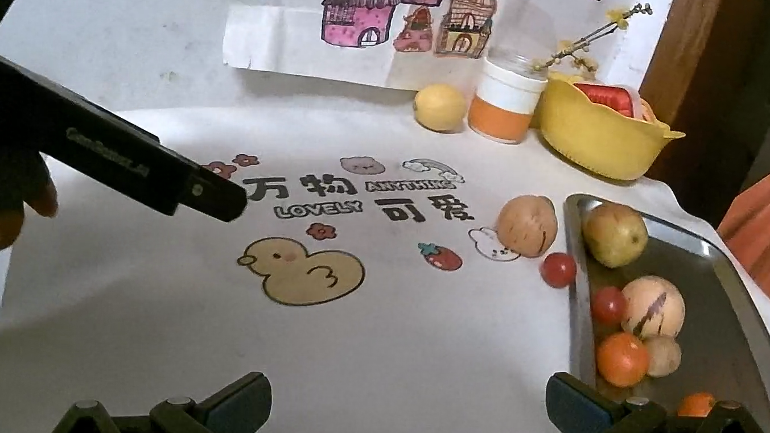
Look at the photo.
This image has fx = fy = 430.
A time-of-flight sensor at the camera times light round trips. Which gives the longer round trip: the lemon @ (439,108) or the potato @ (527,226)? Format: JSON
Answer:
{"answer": "the lemon"}
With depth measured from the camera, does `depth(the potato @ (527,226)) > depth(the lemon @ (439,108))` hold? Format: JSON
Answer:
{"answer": "no"}
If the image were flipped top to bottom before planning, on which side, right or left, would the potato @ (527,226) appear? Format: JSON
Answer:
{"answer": "right"}
